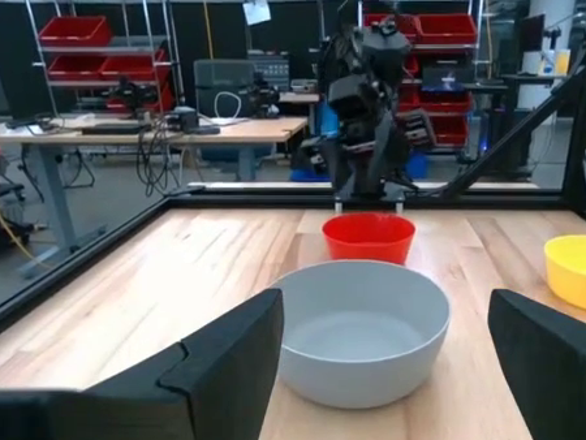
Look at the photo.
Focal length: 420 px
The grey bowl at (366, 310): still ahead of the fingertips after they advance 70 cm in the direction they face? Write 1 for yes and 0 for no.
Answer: 0
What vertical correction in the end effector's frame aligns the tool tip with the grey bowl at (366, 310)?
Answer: down by 15.9 cm
